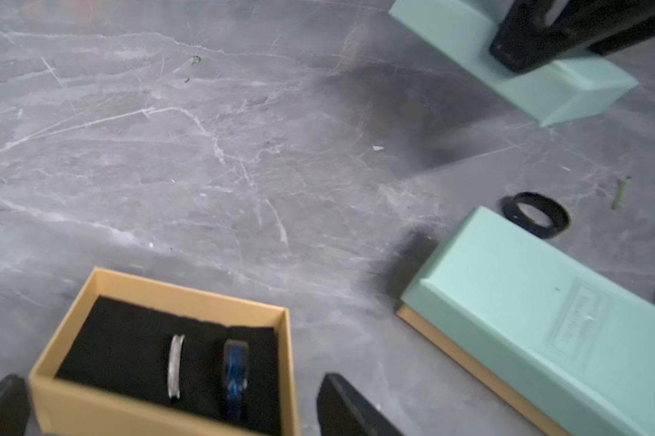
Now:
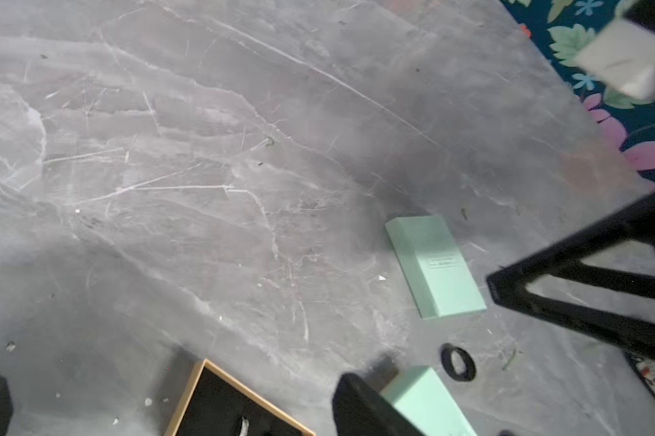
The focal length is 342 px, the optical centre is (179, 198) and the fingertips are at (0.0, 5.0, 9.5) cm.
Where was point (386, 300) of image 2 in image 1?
[393, 169]
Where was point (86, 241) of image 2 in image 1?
out of view
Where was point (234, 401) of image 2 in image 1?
[158, 323]
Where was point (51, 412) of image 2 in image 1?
out of view
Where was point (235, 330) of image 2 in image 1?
[174, 254]
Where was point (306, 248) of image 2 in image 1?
[261, 143]
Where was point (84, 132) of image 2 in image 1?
out of view
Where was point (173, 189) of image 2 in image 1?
[78, 128]
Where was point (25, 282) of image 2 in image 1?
out of view
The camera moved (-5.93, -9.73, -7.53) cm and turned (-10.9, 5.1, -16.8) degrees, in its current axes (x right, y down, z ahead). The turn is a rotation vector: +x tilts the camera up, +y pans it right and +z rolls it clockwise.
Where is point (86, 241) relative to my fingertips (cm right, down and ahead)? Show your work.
In image 1: out of view, so can't triangulate
Depth: about 24.6 cm
Right of the camera: about -6.7 cm
Down from the camera: about 2.9 cm
Offset = (right, down, depth) - fingertips = (-6.7, 2.9, 24.6) - (0.0, 5.0, 9.5) = (-6.7, -2.1, 15.1) cm
If I closed now, would that point be between the fingertips? no
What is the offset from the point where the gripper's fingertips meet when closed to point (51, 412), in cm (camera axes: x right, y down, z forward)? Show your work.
In image 1: out of view, so can't triangulate
Depth: about 19.9 cm
Right of the camera: about -7.4 cm
Down from the camera: about 11.7 cm
Offset = (right, down, depth) - fingertips = (-7.4, 11.7, 19.9) - (0.0, 5.0, 9.5) = (-7.4, 6.7, 10.4) cm
If I closed now, would that point be between the fingertips? no
